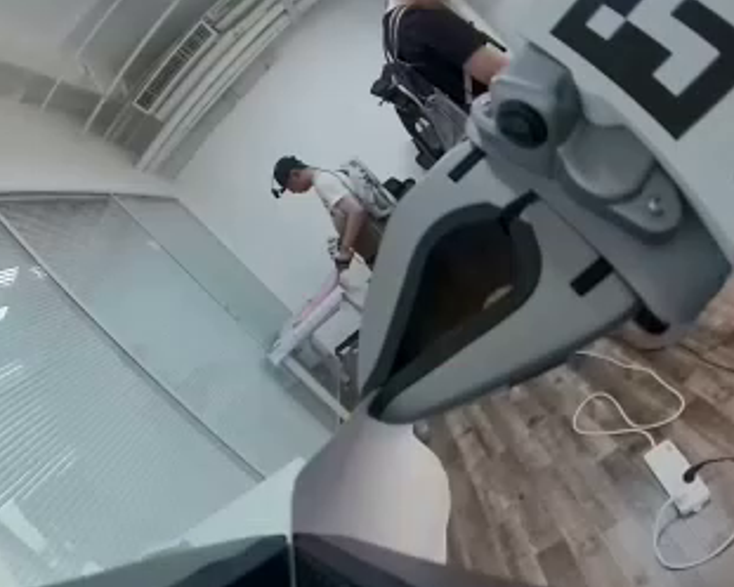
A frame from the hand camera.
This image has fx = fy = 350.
[request] How far off is the point at 159,225 from whoever took this picture? No need to be exact. Spell it out.
[reply] Two thousand two hundred three millimetres.
[request] The point at 230,475 is how far from the camera? No need to be exact. Spell it out.
[reply] One thousand one hundred seventy-two millimetres.
[request] Tell me which of the point at 201,201 and the point at 22,496 sits nearer to the lens.
[reply] The point at 22,496.
[request] Which one is less deep in the scene, the point at 46,175 or the point at 567,142?
[reply] The point at 567,142.
[request] What depth does the camera see the point at 156,519 at? No need to be exact. Spell it out.
[reply] Seven hundred seventy-seven millimetres.
